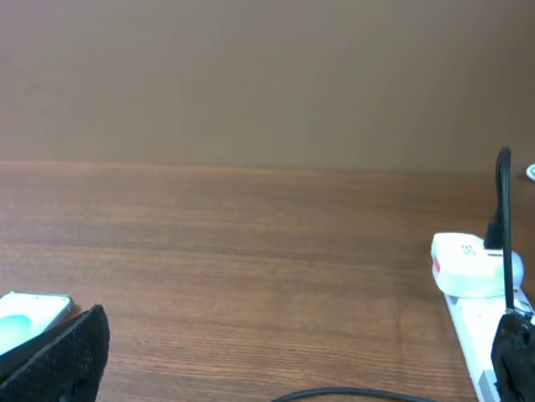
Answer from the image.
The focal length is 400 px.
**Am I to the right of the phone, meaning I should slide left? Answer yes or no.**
yes

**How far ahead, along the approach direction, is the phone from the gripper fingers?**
192 millimetres

